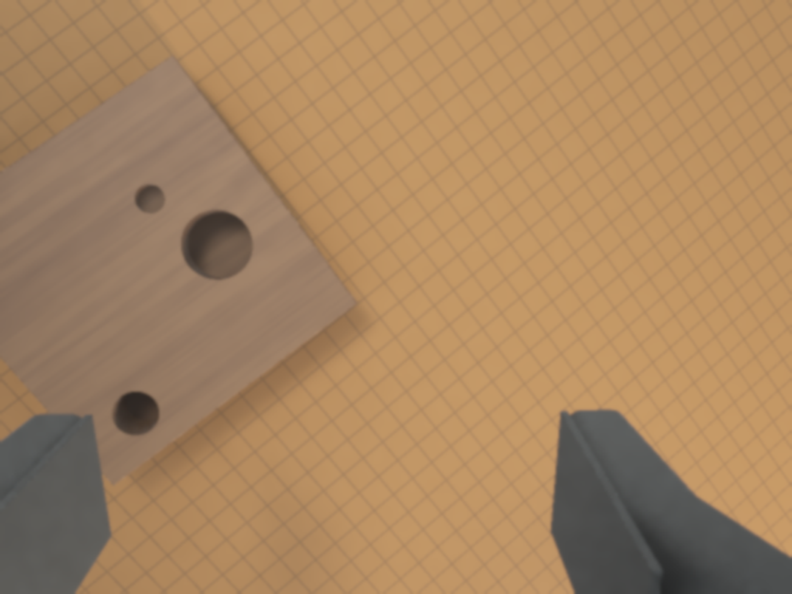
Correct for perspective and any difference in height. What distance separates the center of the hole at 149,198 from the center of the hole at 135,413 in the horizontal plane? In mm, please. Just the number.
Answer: 65
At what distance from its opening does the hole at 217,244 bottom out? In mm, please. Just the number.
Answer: 15
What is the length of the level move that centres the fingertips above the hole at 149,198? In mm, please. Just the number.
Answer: 70
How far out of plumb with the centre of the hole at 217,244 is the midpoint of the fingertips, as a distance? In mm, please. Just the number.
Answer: 48
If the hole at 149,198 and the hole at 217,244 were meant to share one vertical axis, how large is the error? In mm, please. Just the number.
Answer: 23
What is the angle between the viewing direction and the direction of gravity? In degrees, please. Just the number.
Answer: 11
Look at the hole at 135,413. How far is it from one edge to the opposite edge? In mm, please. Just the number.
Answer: 14
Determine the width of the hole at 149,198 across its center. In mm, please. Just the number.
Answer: 9
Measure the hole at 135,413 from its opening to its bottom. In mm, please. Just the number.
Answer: 17
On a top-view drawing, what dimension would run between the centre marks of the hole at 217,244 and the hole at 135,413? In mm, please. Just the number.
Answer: 57
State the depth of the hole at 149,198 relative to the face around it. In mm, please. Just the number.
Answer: 5
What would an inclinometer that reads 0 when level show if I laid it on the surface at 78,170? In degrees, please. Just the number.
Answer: 0
